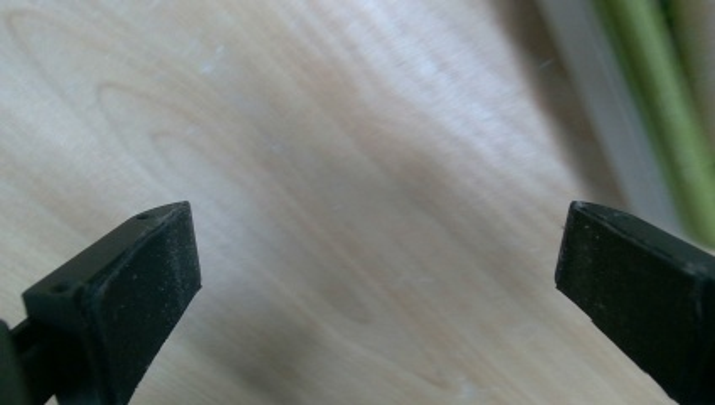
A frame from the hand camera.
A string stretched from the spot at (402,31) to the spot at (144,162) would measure 9.5 cm.
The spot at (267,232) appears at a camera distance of 13.3 cm.
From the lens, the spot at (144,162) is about 12.3 cm away.
